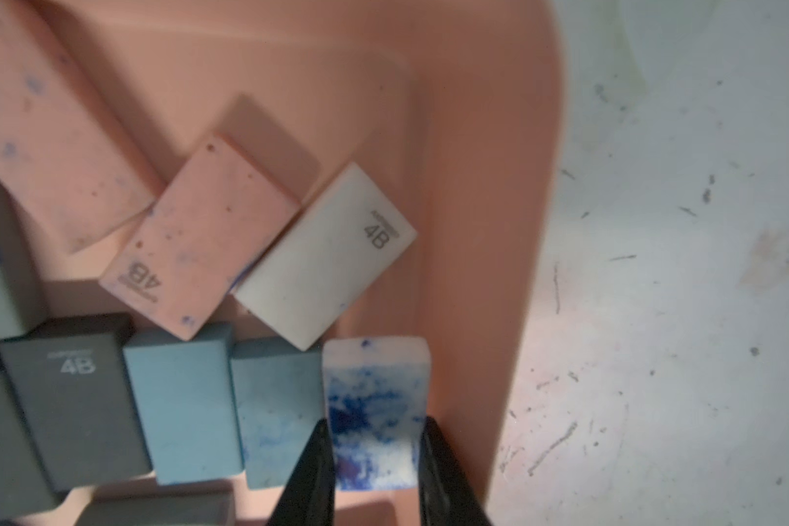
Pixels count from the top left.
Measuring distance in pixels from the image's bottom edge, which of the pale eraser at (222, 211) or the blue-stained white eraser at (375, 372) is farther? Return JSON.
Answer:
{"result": "the pale eraser"}
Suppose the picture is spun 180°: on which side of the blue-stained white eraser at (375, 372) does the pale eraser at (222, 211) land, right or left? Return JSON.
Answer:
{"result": "right"}
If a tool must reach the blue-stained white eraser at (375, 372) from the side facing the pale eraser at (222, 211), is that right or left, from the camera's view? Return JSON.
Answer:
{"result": "left"}
